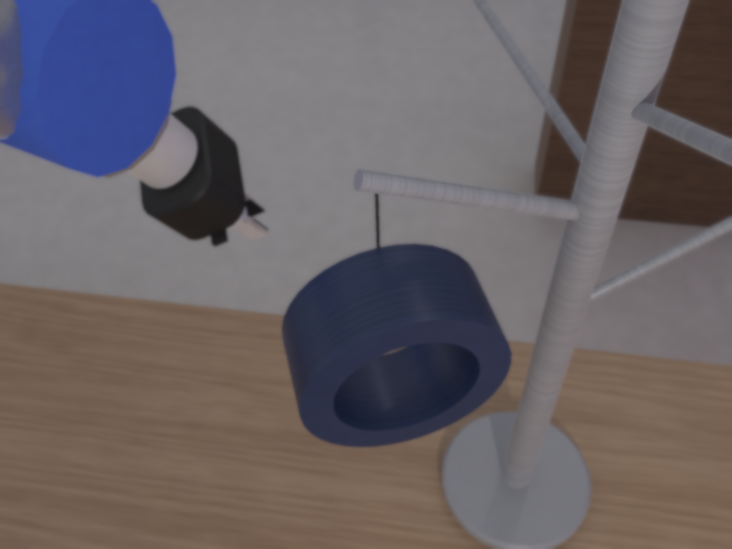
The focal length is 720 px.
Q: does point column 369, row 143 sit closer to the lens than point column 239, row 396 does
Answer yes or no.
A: no
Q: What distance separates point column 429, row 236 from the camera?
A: ~204.7 cm
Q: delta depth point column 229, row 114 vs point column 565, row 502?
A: ~185.2 cm
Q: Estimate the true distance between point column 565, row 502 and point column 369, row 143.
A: ~184.1 cm
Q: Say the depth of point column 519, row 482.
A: ~58.8 cm
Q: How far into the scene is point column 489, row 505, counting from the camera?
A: ~58.9 cm
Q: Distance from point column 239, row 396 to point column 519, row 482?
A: ~26.6 cm
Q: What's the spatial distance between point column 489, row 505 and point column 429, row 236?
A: ~149.0 cm
